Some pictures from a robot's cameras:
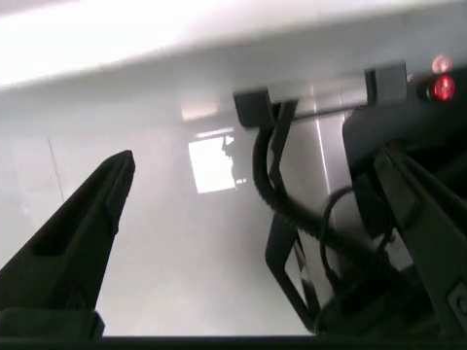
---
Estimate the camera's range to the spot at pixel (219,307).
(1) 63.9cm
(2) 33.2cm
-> (1) 63.9cm
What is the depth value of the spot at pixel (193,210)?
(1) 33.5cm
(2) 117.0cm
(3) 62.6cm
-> (3) 62.6cm
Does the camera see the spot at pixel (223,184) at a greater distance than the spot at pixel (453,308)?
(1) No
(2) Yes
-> (2) Yes
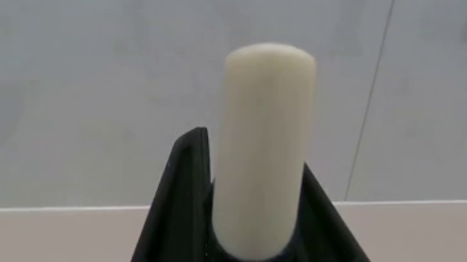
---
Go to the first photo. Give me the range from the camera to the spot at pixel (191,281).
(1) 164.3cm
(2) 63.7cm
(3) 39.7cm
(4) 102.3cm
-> (2) 63.7cm
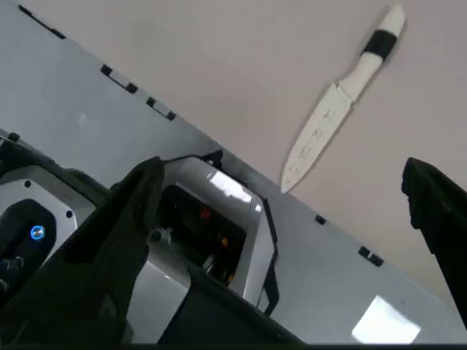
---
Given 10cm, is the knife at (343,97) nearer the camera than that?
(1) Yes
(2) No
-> (2) No
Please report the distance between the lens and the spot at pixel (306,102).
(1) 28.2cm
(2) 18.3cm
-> (1) 28.2cm
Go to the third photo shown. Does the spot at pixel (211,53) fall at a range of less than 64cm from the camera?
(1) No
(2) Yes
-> (2) Yes
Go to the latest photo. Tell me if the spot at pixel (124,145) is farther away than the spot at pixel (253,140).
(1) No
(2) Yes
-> (2) Yes
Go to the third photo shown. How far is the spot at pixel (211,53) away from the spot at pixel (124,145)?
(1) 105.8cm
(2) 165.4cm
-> (1) 105.8cm
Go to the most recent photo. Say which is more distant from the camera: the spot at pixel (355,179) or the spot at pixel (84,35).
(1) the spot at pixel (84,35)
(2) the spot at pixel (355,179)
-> (1) the spot at pixel (84,35)
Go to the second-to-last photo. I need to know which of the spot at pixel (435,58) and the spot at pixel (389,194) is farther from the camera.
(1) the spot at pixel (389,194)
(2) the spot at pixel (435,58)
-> (1) the spot at pixel (389,194)
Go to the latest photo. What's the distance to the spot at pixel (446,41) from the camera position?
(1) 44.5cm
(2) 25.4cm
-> (2) 25.4cm
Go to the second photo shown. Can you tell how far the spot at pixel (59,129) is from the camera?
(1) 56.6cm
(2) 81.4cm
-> (1) 56.6cm
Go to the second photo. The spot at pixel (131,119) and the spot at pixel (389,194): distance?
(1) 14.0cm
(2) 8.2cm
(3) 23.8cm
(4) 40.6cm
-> (4) 40.6cm
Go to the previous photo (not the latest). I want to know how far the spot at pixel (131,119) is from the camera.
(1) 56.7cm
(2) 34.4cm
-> (1) 56.7cm
